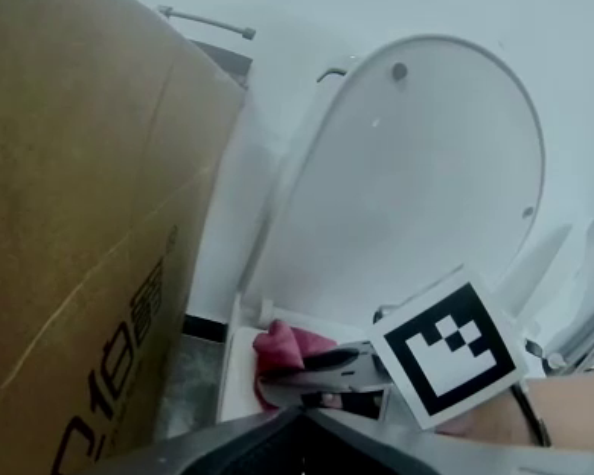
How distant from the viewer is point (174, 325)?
16.07 inches

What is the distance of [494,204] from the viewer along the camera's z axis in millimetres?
258

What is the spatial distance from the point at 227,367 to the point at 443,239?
300mm

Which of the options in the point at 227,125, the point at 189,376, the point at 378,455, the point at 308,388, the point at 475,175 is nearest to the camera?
the point at 378,455

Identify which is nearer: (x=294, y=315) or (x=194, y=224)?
(x=294, y=315)

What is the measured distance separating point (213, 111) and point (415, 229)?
10.47 inches

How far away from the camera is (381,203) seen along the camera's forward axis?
9.56 inches

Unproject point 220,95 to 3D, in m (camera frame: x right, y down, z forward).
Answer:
(-0.083, -0.162, 0.243)

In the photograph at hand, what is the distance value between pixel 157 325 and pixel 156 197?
18.4cm

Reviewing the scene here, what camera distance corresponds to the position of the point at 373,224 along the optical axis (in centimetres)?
25.2

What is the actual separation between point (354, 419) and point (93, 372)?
0.168m

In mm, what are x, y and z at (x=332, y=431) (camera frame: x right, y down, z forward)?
(14, 73, 66)

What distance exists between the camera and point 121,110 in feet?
0.294

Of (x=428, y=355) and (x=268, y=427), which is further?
(x=428, y=355)

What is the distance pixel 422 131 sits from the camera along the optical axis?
8.54 inches

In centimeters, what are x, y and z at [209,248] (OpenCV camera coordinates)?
(-20.3, 2.1, 51.8)

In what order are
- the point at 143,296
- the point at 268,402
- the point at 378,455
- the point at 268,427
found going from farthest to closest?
the point at 143,296 → the point at 268,402 → the point at 268,427 → the point at 378,455

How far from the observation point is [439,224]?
0.262 metres

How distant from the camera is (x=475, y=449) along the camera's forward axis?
4.0cm

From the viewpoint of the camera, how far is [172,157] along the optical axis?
0.609 ft

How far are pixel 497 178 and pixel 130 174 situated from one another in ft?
1.218

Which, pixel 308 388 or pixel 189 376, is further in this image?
pixel 189 376

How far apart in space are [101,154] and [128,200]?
0.164ft
